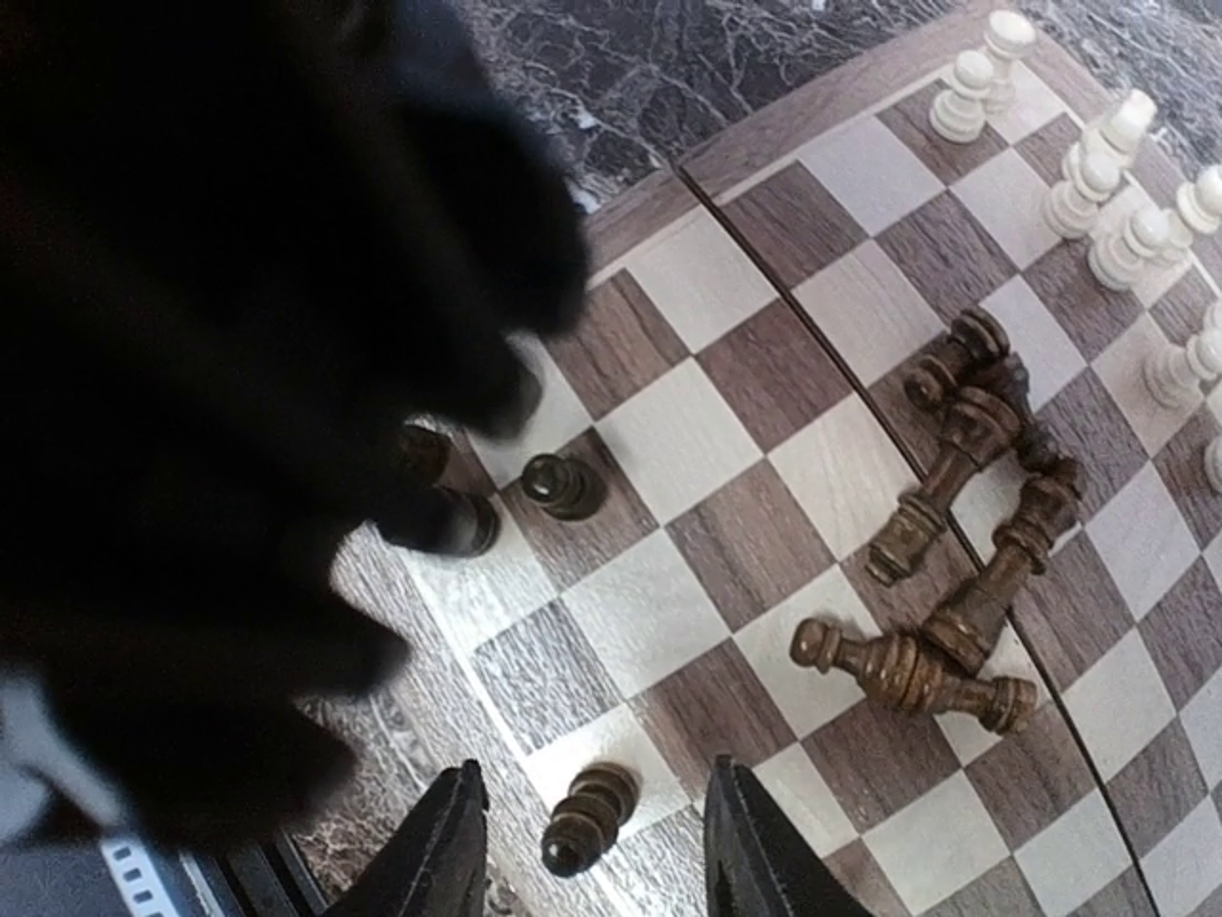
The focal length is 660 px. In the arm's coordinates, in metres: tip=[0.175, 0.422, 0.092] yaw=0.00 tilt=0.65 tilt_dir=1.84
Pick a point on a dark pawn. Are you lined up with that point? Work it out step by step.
Dark pawn: at (587, 820)
Where the gripper would land if lowered vertically: (643, 717)
Gap right in the image ≈ -0.007 m
Gap up in the image ≈ -0.016 m
Image right, in the arm's axes = (cos(yaw), sin(yaw)) = (cos(0.00), sin(0.00)) = (1.000, 0.000)
Image up, in the arm's axes = (-sin(yaw), cos(yaw)) = (0.000, 1.000)
Move = gap right × image right + gap up × image up = -0.007 × (1.000, 0.000) + (-0.016) × (0.000, 1.000) = (-0.007, -0.016) m
Goal = tip + move = (0.175, 0.422) + (-0.007, -0.016) = (0.168, 0.406) m
Distance to move = √((-0.007)² + (-0.016)²) = 0.017 m
Lined up (within 0.02 m)? 0.017 < 0.02, so yes
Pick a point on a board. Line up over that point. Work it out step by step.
Board: at (774, 277)
Where the gripper would land if lowered vertically: (643, 717)
Gap right in the image ≈ 0.036 m
Gap up in the image ≈ 0.108 m
Image right, in the arm's axes = (cos(yaw), sin(yaw)) = (cos(0.00), sin(0.00)) = (1.000, 0.000)
Image up, in the arm's axes = (-sin(yaw), cos(yaw)) = (0.000, 1.000)
Move = gap right × image right + gap up × image up = 0.036 × (1.000, 0.000) + 0.108 × (0.000, 1.000) = (0.036, 0.108) m
Goal = tip + move = (0.175, 0.422) + (0.036, 0.108) = (0.211, 0.530) m
Distance to move = √(0.036² + 0.108²) = 0.114 m
Lined up already (within 0.02 m)? 0.114 ≥ 0.02, so no
